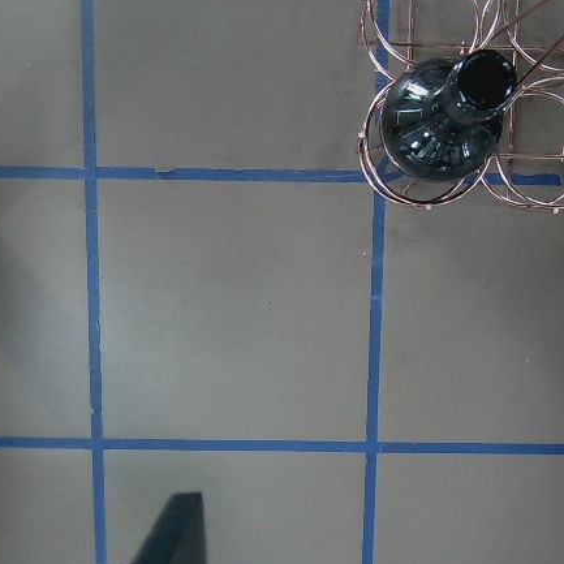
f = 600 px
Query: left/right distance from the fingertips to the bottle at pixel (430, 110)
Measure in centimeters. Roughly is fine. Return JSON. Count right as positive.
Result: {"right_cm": 4}
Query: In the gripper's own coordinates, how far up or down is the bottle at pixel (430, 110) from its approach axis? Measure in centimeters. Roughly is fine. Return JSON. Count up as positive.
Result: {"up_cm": 13}
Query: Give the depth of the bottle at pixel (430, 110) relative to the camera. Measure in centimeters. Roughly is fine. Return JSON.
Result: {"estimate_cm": 33}
